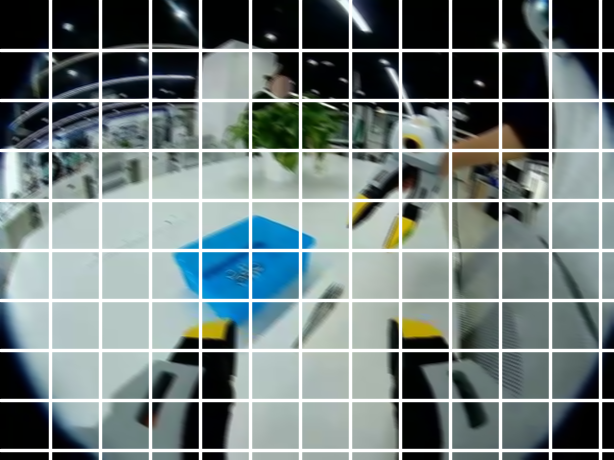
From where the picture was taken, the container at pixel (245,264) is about twelve inches away.
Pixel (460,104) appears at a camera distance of one hundred thirty-three inches.
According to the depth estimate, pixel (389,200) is twenty-seven inches from the camera.
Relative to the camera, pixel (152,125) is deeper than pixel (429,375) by eighty-one inches.
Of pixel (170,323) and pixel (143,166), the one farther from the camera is pixel (143,166).
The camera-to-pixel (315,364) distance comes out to seven inches.
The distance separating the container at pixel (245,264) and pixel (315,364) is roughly seven inches.
